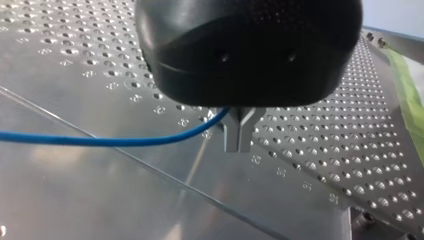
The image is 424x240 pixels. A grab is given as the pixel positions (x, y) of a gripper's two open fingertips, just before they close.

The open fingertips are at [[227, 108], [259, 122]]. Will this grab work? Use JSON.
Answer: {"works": false, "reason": "misses"}

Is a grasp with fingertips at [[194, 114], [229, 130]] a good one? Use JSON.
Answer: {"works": false, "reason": "misses"}

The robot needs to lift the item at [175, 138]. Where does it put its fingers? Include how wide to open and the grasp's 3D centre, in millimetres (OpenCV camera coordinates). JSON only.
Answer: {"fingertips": [[182, 129], [222, 144]], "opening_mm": 28, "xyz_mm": [-9, 5, 201]}

